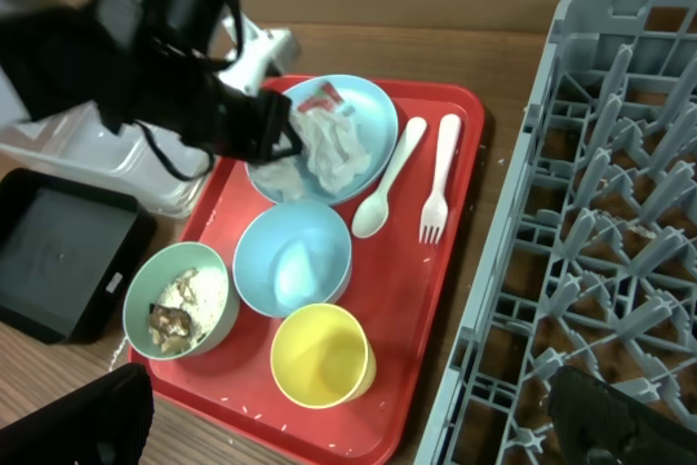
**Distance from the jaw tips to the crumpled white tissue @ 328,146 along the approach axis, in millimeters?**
384 mm forward.

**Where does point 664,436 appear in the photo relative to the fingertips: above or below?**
In the photo, point 664,436 is below the fingertips.

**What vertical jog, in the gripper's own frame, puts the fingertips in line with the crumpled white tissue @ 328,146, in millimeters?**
It's 35 mm down in the gripper's frame.

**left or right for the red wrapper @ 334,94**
Hmm, left.

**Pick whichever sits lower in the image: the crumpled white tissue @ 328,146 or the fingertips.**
In the image, the fingertips appear lower than the crumpled white tissue @ 328,146.

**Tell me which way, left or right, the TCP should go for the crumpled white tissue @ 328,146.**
For the crumpled white tissue @ 328,146, it's left.

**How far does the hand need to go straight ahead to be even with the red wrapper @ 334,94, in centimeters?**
Something like 44.8 cm.

